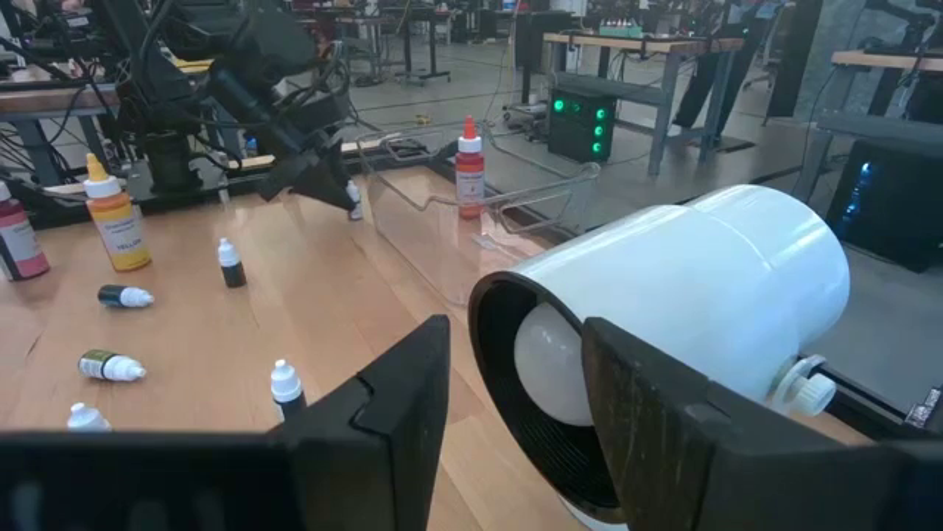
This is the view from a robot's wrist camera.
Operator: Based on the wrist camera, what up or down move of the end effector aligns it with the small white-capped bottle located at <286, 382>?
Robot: 11.3 centimetres down
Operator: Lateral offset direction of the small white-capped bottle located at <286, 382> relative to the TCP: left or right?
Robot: Left
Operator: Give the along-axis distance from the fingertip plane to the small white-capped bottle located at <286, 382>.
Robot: About 15.0 centimetres
